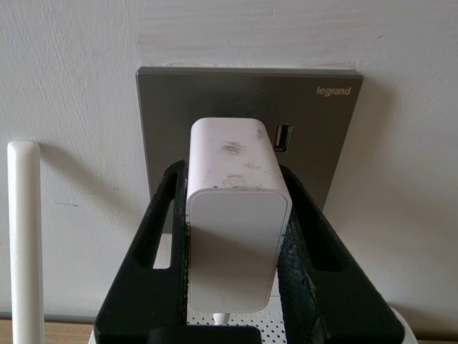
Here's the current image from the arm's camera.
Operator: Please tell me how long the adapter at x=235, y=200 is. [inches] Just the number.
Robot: 2.9
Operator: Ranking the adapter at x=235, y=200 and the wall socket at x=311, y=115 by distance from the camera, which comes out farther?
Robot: wall socket
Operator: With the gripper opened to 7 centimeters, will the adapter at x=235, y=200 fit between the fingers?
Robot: Yes.
